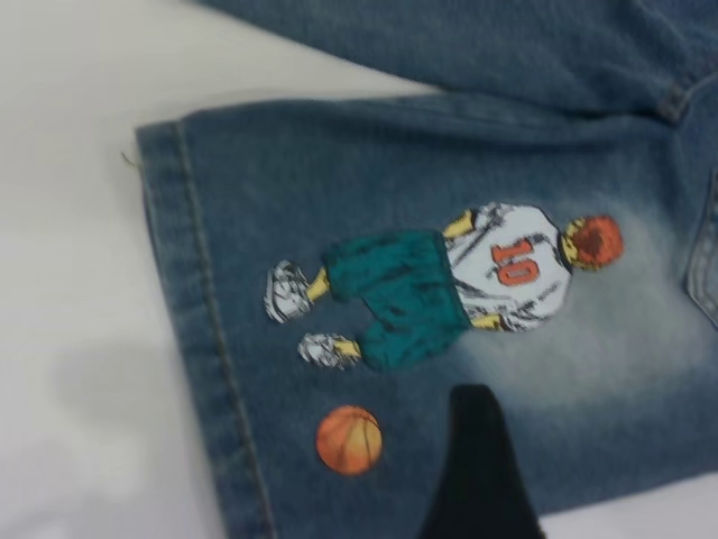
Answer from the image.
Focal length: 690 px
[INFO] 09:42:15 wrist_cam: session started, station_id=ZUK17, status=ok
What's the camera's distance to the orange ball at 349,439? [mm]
262
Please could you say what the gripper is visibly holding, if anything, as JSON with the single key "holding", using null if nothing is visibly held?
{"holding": null}
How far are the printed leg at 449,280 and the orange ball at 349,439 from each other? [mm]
76
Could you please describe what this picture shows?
A denim garment lies on a white surface, decorated with a printed figure in a sports outfit and a basketball, with a dark, blurry gripper finger at the bottom edge.
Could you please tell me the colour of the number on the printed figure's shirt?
The number is reddish-orange.
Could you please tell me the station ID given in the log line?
ZUK17
